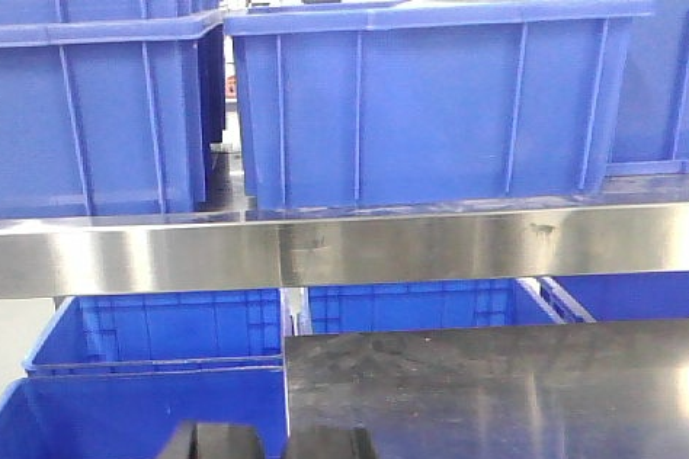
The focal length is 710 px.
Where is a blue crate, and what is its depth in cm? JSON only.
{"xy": [377, 102], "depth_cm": 62.8}
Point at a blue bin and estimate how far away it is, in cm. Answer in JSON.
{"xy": [678, 95], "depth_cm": 71.3}
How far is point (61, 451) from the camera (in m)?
1.11
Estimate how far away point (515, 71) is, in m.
0.61
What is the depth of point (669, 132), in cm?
72.8
